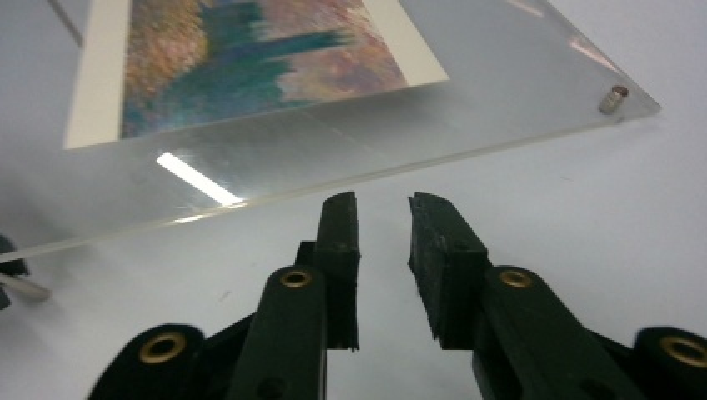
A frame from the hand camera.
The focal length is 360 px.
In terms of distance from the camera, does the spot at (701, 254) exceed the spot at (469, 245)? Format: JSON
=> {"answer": true}
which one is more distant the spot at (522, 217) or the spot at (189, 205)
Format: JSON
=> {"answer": "spot at (189, 205)"}
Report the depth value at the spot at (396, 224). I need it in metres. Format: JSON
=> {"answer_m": 0.18}
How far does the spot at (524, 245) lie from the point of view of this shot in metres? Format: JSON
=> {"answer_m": 0.16}
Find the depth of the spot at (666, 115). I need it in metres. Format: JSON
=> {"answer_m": 0.19}
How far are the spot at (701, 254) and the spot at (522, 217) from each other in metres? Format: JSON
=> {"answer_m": 0.07}
